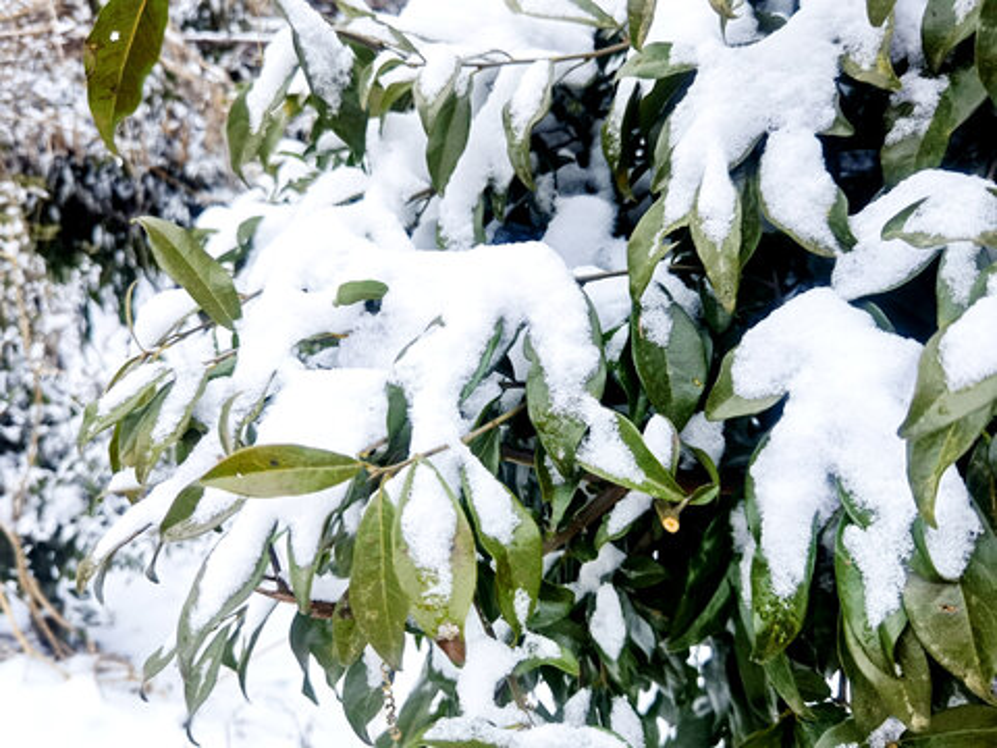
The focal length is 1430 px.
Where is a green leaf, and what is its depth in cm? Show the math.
Pixel: (379, 582)
Edge pixels: (374, 495), (385, 661)
Apparent size = sqrt((385 - 374)**2 + (661 - 495)**2) = 166 px
Real size ~ 8.2 cm
Distance from the camera = focal length * real size / apparent size = 1430 * 8.2 / 166 = 70.6 cm
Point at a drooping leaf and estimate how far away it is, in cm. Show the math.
Pixel: (430, 580)
Edge pixels: (422, 464), (447, 640)
Apparent size = sqrt((447 - 422)**2 + (640 - 464)**2) = 178 px
Real size ~ 8.5 cm
Distance from the camera = focal length * real size / apparent size = 1430 * 8.5 / 178 = 68.3 cm
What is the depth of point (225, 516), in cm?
79.8
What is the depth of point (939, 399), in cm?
61.1
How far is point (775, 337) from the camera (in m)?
0.744
